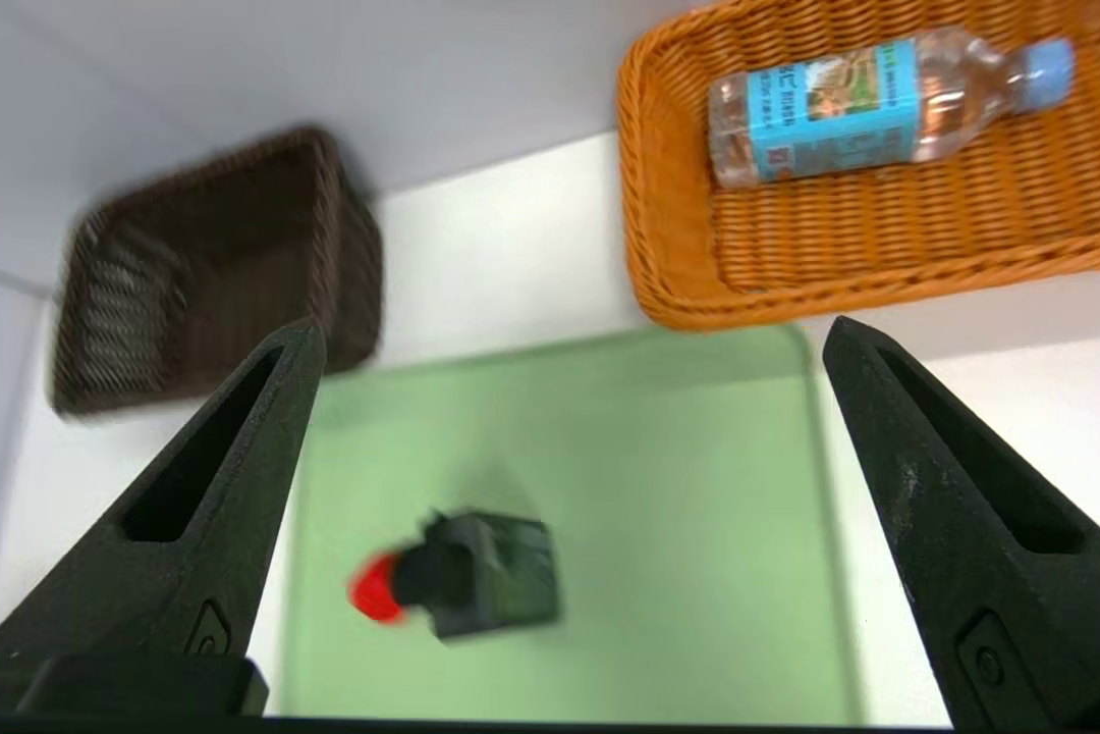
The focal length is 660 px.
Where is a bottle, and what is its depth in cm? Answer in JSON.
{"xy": [890, 103], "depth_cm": 34.3}
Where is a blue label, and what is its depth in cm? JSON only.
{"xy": [836, 103], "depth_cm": 35.4}
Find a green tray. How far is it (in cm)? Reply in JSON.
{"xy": [633, 436], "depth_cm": 42.3}
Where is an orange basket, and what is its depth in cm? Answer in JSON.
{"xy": [1035, 207], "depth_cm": 35.5}
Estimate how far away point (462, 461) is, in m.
0.474
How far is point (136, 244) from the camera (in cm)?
59.9
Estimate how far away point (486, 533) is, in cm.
34.6
